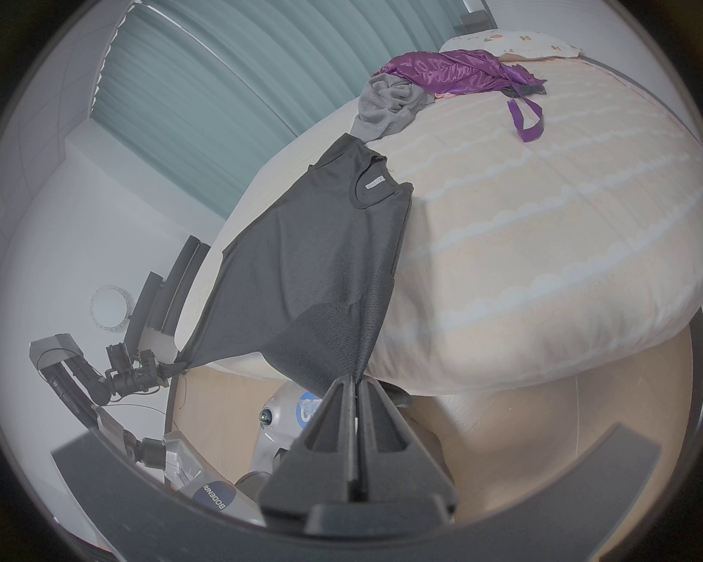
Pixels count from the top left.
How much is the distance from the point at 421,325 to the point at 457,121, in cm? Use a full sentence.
The real-world distance between the point at 421,325 and the point at 457,121 is approximately 37.0 centimetres.
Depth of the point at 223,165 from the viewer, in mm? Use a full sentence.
Measured from the camera, the point at 223,165 is 1620 millimetres away.
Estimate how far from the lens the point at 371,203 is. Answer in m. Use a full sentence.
The distance between the lens and the point at 371,203 is 0.234 metres.
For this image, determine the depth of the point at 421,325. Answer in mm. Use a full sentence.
The range from the camera to the point at 421,325 is 157 millimetres.
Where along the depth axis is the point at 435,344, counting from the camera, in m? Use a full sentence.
The depth of the point at 435,344 is 0.145 metres.
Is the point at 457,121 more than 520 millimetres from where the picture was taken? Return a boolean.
false
